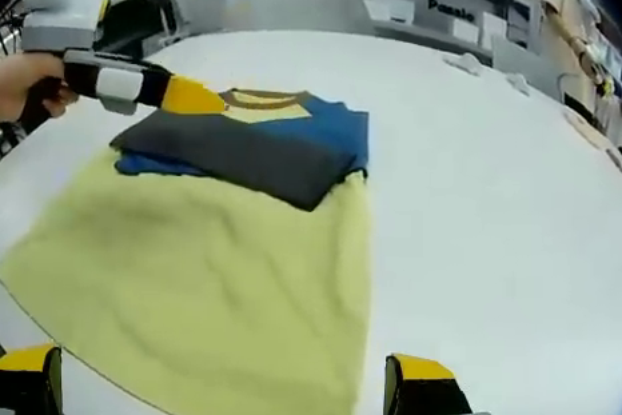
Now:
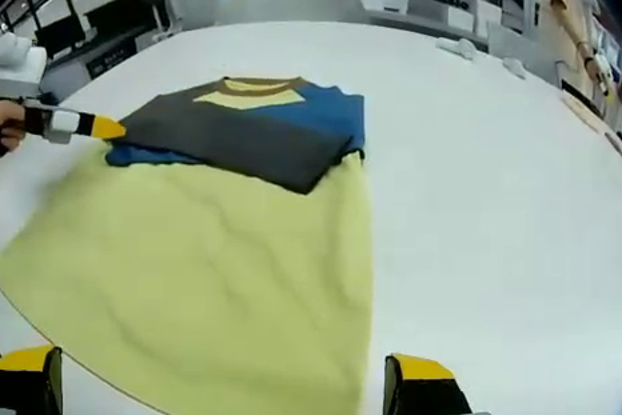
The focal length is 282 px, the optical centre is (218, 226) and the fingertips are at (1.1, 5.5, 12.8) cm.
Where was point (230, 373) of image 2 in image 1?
[233, 377]
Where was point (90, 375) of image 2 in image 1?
[94, 374]
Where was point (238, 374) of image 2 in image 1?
[240, 378]
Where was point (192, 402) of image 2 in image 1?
[196, 403]
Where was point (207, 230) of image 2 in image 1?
[213, 241]
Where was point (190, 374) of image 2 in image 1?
[193, 376]
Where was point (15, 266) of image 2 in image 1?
[22, 266]
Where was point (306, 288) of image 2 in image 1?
[306, 300]
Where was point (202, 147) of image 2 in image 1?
[210, 159]
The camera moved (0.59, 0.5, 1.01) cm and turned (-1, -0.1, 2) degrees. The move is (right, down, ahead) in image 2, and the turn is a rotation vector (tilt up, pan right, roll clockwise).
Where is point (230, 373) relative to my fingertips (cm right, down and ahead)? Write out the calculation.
Match in image 1: (233, 377)
Lens distortion: too large to triangulate
Depth by eye ~ 14.5 cm
Right of the camera ~ 0.7 cm
Down from the camera ~ 8.4 cm
From the fingertips = (right, down, depth) - fingertips = (0.7, 8.4, 14.5) - (1.1, 5.5, 12.8) = (-0.4, 2.9, 1.7) cm
Is that point where the fingertips would close? no
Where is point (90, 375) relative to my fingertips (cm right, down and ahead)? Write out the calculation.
Match in image 1: (94, 374)
Lens distortion: too large to triangulate
Depth by eye ~ 15.8 cm
Right of the camera ~ -8.7 cm
Down from the camera ~ 10.2 cm
From the fingertips = (right, down, depth) - fingertips = (-8.7, 10.2, 15.8) - (1.1, 5.5, 12.8) = (-9.8, 4.7, 3.0) cm
Is that point where the fingertips would close? no
